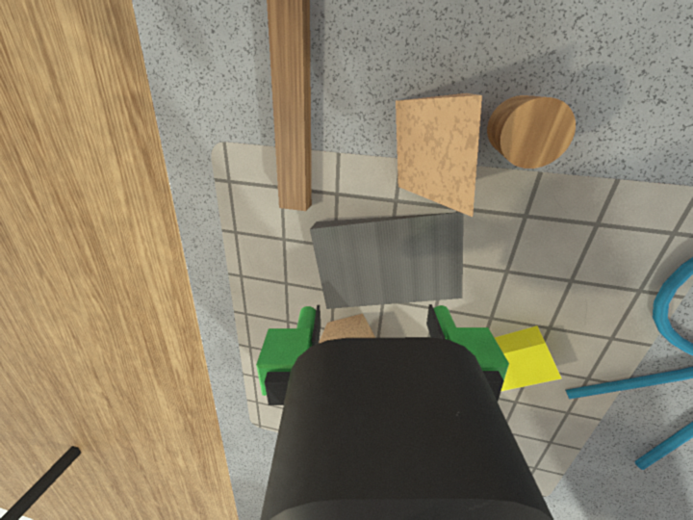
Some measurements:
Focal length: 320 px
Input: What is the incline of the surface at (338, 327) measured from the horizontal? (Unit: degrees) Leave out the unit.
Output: 90
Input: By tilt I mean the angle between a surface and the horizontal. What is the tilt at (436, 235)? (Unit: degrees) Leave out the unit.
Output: 8
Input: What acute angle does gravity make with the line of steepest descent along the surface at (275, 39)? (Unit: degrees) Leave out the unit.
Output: 90
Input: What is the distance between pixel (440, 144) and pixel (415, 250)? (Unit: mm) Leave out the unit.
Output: 75
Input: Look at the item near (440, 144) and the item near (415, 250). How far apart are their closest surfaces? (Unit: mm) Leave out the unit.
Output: 17
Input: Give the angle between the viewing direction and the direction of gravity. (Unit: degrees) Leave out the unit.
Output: 31
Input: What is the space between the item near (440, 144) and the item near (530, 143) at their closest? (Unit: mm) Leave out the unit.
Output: 11
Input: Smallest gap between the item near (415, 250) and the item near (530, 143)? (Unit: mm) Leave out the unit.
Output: 37
